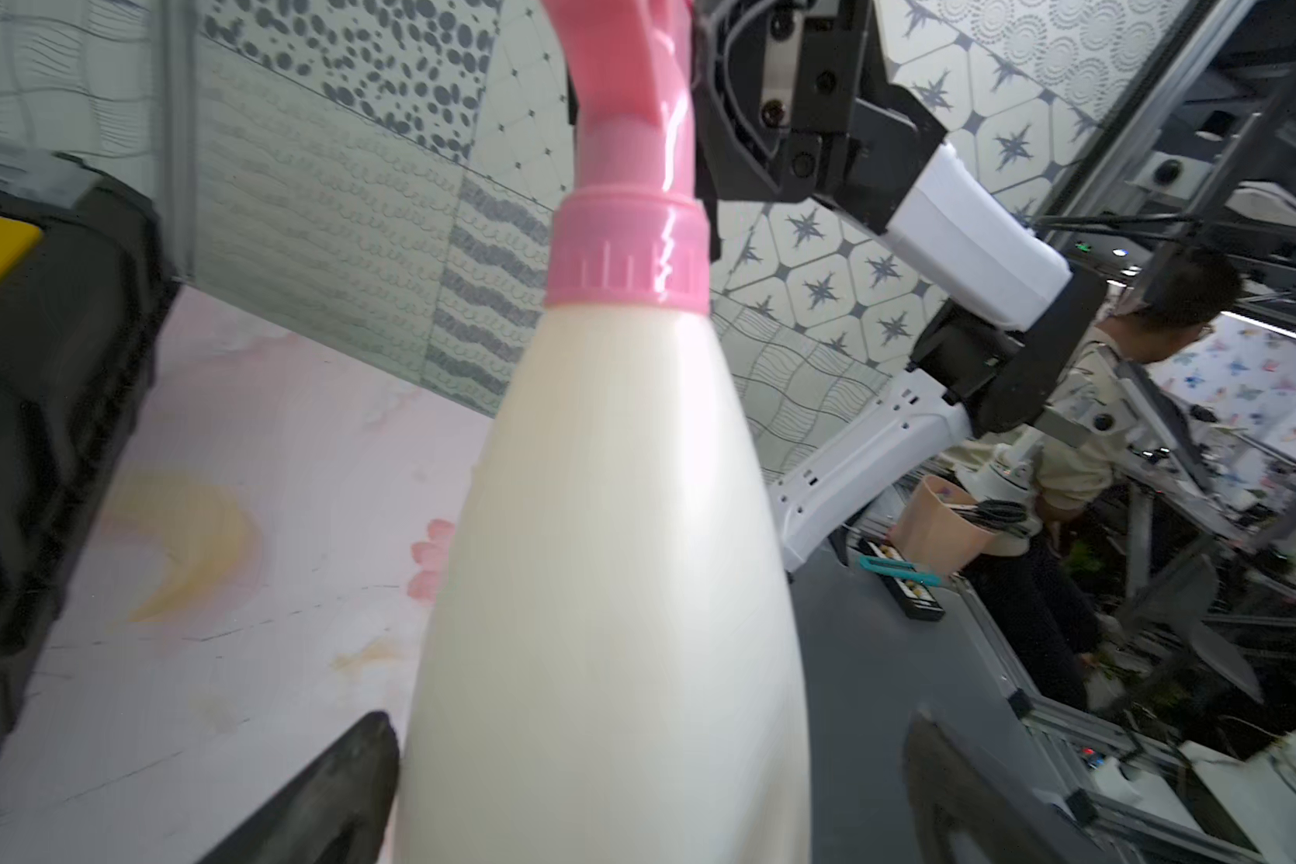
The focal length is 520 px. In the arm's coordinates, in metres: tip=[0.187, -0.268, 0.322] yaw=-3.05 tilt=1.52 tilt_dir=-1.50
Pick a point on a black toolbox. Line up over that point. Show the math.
Black toolbox: pixel (36, 368)
Where the gripper would land: below the picture
Offset right in the picture ≈ -0.299 m
Offset up in the picture ≈ 0.198 m
Picture right, in the arm's axes = (cos(yaw), sin(yaw)) = (cos(-3.05), sin(-3.05)) = (-0.996, -0.091)
Picture up, in the arm's axes = (-sin(yaw), cos(yaw)) = (0.091, -0.996)
Move = offset right × picture right + offset up × picture up = -0.299 × (-0.996, -0.091) + 0.198 × (0.091, -0.996) = (0.316, -0.170) m
Goal = tip + move = (0.187, -0.268) + (0.316, -0.170) = (0.503, -0.438) m
Length of the move = √(0.316² + (-0.170)²) = 0.359 m
Lined up to begin with (within 0.02 m)? 0.359 ≥ 0.02, so no
